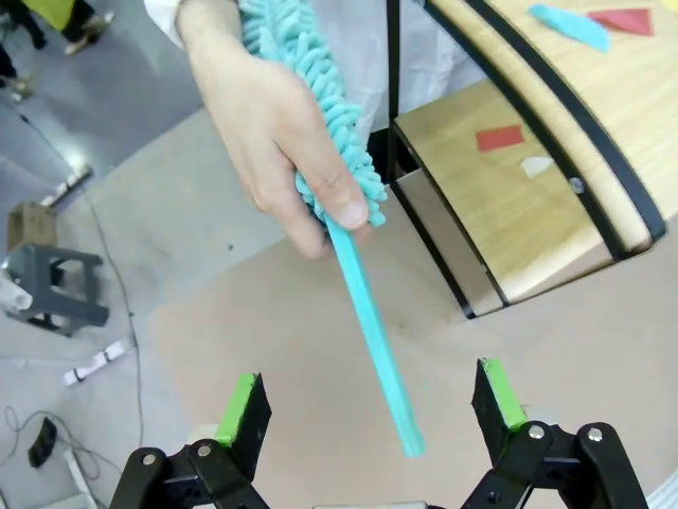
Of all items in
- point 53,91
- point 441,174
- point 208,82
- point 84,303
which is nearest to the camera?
point 208,82

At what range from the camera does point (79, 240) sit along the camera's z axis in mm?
1619

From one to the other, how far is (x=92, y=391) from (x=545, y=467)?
185.6 cm

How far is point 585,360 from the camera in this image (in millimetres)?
424

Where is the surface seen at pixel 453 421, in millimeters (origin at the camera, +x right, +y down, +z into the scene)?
(133, 195, 429)

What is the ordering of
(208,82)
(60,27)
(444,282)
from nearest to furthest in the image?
(208,82) < (444,282) < (60,27)

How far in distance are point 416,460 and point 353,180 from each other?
1.248 feet

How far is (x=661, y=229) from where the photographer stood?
0.407ft

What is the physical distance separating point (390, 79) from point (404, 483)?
44.4cm

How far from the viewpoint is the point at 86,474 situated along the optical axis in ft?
4.312

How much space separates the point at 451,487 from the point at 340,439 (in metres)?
0.154

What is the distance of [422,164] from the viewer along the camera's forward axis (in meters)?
0.341

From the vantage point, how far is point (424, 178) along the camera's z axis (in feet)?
1.655

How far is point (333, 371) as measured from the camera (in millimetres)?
460

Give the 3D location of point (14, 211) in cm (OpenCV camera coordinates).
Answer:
(-174.3, -26.2, 147.8)

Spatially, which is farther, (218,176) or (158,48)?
(158,48)

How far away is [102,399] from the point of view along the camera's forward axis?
1393mm

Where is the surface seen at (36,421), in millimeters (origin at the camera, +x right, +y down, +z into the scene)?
(-1596, 830, 1402)

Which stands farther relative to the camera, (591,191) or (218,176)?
(218,176)

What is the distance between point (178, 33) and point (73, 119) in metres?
2.318

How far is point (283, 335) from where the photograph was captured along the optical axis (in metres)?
0.477

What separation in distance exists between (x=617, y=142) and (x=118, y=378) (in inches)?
69.67
